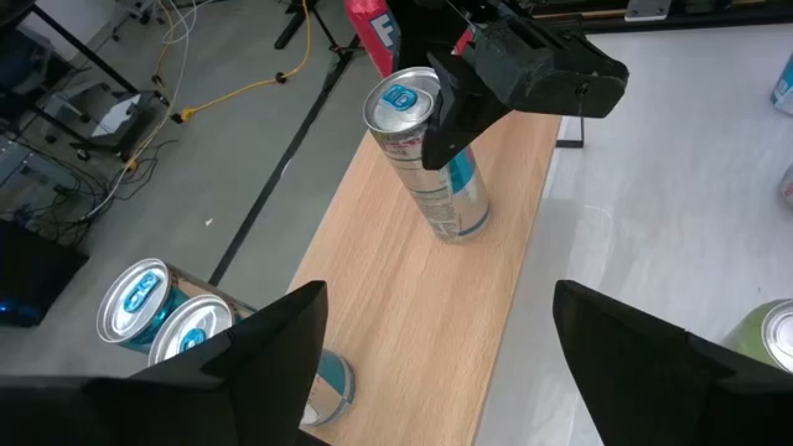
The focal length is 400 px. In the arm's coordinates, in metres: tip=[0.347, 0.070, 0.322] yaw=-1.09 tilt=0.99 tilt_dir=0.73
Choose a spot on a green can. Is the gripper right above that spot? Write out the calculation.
Green can: at (761, 336)
Going straight down, the gripper lands at: (538, 439)
Gap right in the picture: about 0.150 m
Gap up in the picture: about 0.037 m
Picture right, in the arm's axes = (cos(yaw), sin(yaw)) = (cos(-1.09), sin(-1.09)) = (0.462, -0.887)
Picture up, in the arm's axes = (-sin(yaw), cos(yaw)) = (0.887, 0.462)
Move = gap right * picture right + gap up * picture up = 0.150 * (0.462, -0.887) + 0.037 * (0.887, 0.462) = (0.102, -0.116) m
New position = tip + move = (0.347, 0.070) + (0.102, -0.116) = (0.449, -0.046) m
Length of the move = sqrt(0.102^2 + (-0.116)^2) = 0.154 m
Lined up (within 0.02 m)? 0.154 >= 0.02, so no
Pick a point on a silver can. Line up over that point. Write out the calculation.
Silver can: at (447, 191)
Going straight down, the gripper lands at: (538, 439)
Gap right in the picture: about -0.017 m
Gap up in the picture: about 0.124 m
Picture right, in the arm's axes = (cos(yaw), sin(yaw)) = (cos(-1.09), sin(-1.09)) = (0.462, -0.887)
Picture up, in the arm's axes = (-sin(yaw), cos(yaw)) = (0.887, 0.462)
Move = gap right * picture right + gap up * picture up = -0.017 * (0.462, -0.887) + 0.124 * (0.887, 0.462) = (0.102, 0.072) m
New position = tip + move = (0.347, 0.070) + (0.102, 0.072) = (0.449, 0.142) m
Length of the move = sqrt(0.102^2 + 0.072^2) = 0.125 m
Lined up before the move (within 0.02 m)? 0.125 >= 0.02, so no
